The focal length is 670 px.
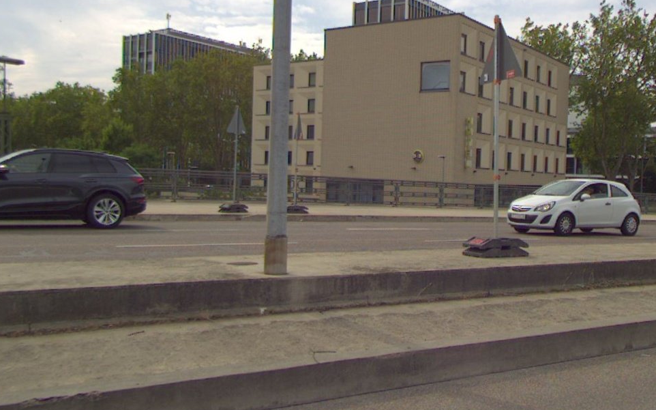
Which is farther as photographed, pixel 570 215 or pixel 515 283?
pixel 570 215

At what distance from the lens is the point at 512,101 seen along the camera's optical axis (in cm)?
5902

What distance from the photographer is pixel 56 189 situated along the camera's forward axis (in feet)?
47.5

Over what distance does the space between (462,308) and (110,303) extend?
316 cm

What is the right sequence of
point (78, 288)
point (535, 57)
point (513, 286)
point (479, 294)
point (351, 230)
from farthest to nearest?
point (535, 57) → point (351, 230) → point (513, 286) → point (479, 294) → point (78, 288)

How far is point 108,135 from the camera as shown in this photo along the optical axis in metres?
77.5

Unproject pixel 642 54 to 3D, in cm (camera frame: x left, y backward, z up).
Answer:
(-3257, -6752, 1491)

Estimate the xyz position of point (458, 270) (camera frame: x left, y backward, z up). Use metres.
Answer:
(-1.40, -7.12, -0.67)

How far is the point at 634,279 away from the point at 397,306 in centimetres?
370

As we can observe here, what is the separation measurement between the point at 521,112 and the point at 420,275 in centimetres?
5729

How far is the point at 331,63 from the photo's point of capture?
5680 cm

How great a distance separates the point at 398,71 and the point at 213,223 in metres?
39.1

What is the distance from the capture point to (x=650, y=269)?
340 inches

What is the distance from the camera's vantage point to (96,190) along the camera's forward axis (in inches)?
585

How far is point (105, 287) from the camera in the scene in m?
5.49

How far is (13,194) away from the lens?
14076 millimetres

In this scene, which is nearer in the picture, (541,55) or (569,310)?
(569,310)

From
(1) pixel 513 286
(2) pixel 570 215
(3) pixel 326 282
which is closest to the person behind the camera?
(3) pixel 326 282

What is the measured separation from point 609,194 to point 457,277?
12.1 m

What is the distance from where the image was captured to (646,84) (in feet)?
224

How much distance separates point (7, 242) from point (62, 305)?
6.42m

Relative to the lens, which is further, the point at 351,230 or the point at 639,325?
the point at 351,230

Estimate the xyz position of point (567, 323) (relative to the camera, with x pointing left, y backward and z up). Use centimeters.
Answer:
(-222, -611, -105)
